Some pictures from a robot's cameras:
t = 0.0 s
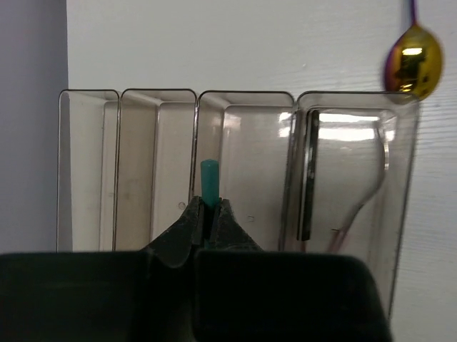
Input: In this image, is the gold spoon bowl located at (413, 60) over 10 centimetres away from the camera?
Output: yes
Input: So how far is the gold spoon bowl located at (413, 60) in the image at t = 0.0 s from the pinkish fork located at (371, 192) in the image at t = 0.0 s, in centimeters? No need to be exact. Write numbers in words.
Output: eleven centimetres
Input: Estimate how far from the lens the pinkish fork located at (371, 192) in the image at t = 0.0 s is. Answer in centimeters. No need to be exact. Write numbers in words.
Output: twenty-four centimetres
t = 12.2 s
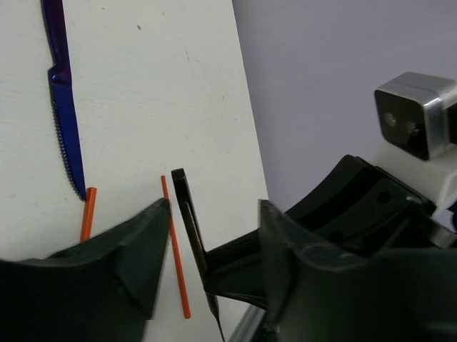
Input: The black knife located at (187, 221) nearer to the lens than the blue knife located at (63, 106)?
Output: yes
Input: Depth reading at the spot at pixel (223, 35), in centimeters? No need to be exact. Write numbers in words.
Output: sixty centimetres
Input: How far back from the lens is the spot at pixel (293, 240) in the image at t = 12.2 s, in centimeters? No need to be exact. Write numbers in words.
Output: nine centimetres
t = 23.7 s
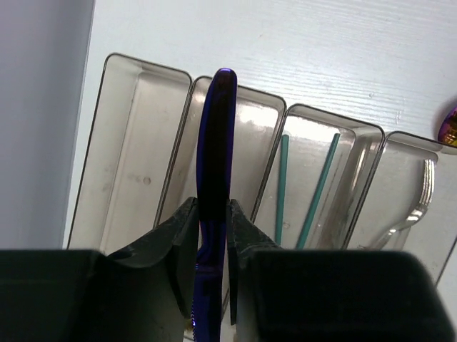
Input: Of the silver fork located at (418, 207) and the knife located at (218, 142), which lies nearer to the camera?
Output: the knife
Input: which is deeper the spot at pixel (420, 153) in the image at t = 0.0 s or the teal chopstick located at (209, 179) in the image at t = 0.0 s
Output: the spot at pixel (420, 153) in the image at t = 0.0 s
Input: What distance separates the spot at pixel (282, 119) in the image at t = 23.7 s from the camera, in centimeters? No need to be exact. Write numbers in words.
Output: twenty-six centimetres
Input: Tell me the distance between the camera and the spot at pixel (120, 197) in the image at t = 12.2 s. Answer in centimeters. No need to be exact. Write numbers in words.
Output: twenty-nine centimetres
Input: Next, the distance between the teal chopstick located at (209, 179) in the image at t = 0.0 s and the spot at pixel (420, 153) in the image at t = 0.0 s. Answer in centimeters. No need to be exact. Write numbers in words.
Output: nineteen centimetres
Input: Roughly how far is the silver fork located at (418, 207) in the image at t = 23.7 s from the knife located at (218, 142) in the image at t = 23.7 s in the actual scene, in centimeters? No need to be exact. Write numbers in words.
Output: twenty-four centimetres
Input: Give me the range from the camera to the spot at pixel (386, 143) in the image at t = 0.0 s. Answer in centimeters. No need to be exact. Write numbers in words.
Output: twenty-three centimetres
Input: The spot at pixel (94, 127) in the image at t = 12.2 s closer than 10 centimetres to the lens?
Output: no
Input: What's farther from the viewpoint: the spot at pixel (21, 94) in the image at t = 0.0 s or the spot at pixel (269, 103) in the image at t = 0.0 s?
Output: the spot at pixel (21, 94) in the image at t = 0.0 s
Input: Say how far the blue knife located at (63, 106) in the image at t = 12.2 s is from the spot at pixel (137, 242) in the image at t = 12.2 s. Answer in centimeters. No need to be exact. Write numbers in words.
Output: twenty-one centimetres
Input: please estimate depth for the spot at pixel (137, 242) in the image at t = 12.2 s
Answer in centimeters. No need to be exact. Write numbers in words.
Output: nine centimetres
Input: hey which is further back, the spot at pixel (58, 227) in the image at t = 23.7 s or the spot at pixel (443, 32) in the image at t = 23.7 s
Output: the spot at pixel (58, 227) in the image at t = 23.7 s
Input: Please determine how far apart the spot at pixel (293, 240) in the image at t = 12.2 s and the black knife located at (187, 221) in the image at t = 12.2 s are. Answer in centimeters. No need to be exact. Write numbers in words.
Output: seven centimetres
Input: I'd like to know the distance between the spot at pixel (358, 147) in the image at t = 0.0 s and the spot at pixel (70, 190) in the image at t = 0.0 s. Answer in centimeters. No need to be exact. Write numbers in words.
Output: thirty-two centimetres
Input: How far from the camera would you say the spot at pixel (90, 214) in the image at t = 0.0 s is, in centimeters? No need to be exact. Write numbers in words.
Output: thirty-four centimetres
